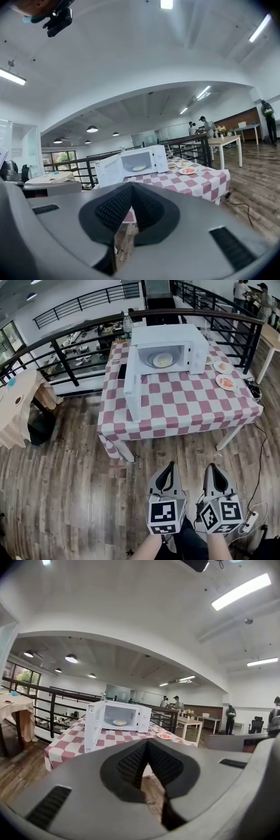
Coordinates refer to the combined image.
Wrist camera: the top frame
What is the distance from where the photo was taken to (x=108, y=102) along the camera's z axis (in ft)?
5.560

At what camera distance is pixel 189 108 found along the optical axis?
4722 mm

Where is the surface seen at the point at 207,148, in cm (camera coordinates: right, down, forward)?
(136.9, 17.6, 146.1)

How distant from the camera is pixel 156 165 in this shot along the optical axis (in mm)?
728

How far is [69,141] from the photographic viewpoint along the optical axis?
409.9 centimetres

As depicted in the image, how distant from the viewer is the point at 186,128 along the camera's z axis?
15.503 ft

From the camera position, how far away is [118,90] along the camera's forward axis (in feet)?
5.186

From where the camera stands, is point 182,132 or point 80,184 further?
point 182,132

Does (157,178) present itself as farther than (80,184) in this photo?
Yes

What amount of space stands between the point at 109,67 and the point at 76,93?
1091 mm

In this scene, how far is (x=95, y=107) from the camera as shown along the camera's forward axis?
1741 millimetres

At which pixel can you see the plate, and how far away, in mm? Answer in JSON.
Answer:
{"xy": [138, 168], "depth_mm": 816}

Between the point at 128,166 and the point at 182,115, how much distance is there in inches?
203.07

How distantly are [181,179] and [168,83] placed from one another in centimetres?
180.1

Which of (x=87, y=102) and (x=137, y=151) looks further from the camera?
(x=87, y=102)

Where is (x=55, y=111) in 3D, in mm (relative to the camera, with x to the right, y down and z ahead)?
(-2488, -888, 1647)

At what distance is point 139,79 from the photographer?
1565mm

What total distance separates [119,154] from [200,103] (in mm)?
5987
